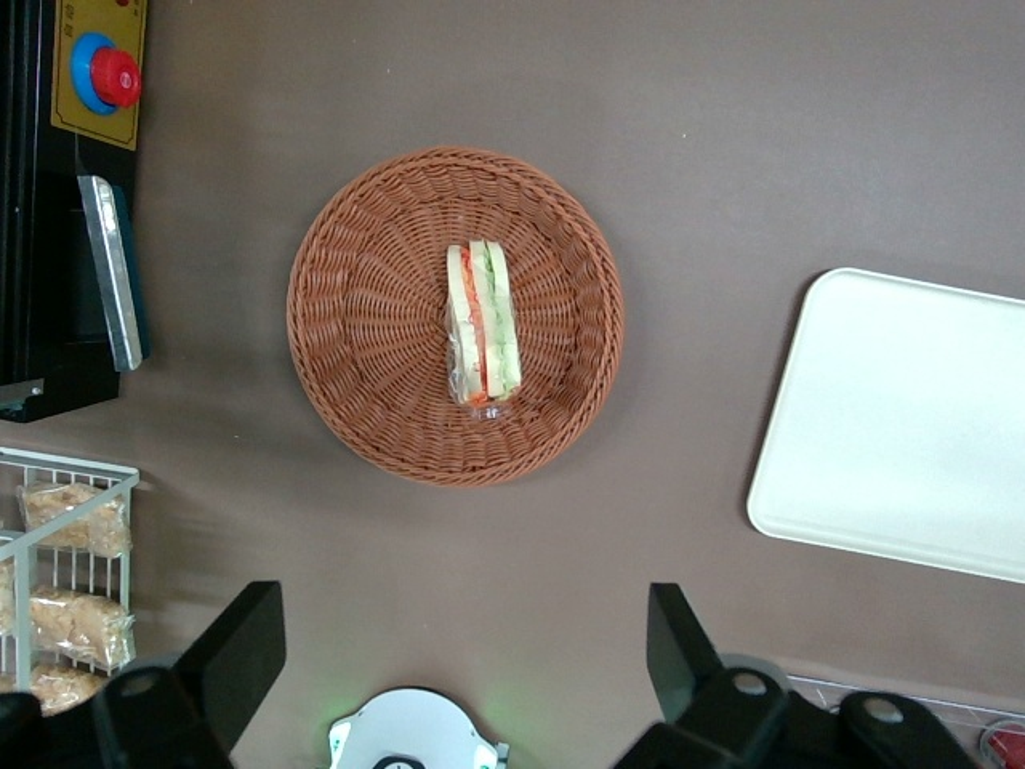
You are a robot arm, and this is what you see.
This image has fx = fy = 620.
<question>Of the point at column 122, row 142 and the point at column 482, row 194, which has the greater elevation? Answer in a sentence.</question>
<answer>The point at column 122, row 142 is higher.</answer>
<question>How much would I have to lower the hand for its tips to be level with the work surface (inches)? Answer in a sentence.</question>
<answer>The tips are 17.2 inches up.</answer>
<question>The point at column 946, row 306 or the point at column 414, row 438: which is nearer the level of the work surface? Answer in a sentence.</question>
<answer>The point at column 946, row 306 is lower.</answer>
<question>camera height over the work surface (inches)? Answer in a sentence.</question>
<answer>The camera is at 23.0 inches.</answer>
